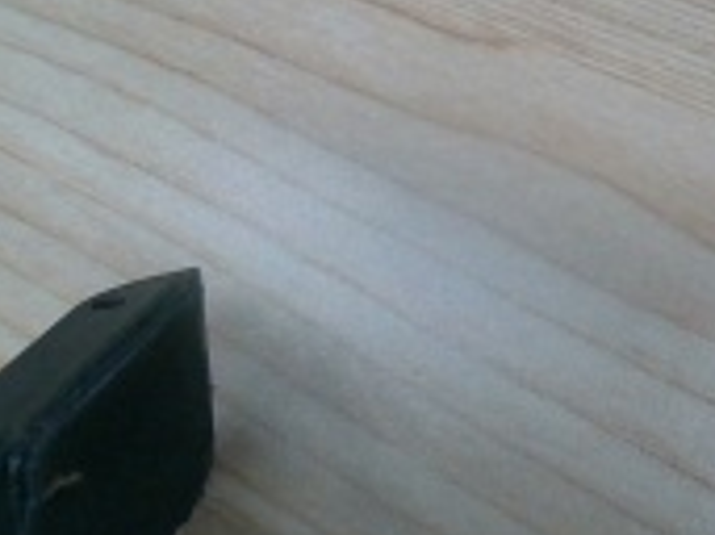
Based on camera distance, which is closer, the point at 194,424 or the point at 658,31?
the point at 194,424

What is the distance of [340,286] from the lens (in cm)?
12.2

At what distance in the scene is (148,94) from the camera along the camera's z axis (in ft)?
0.45

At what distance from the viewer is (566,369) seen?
114 mm

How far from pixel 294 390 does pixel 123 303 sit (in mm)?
35

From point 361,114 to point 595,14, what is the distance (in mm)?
39

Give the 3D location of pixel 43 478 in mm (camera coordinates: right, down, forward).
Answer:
(-22, 15, 66)

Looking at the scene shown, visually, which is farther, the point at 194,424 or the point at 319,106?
the point at 319,106

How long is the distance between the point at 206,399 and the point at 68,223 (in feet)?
0.14

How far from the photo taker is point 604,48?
0.429 ft

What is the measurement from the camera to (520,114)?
0.417 feet

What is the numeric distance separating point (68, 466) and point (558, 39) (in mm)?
94

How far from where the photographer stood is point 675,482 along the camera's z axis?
10.6cm

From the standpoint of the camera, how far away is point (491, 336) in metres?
0.12

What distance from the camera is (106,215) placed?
0.13 meters

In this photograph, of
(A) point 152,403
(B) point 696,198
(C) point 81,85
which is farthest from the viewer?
(C) point 81,85

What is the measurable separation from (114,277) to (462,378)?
0.05 metres

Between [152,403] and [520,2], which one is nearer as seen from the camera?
[152,403]

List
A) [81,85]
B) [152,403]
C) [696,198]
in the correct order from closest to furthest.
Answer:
1. [152,403]
2. [696,198]
3. [81,85]

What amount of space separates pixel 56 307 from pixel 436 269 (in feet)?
0.17

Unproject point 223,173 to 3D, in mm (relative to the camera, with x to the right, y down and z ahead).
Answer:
(-18, -13, 129)

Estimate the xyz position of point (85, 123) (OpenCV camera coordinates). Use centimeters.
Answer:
(-3.8, -2.0, 13.5)

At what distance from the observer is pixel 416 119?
0.422ft
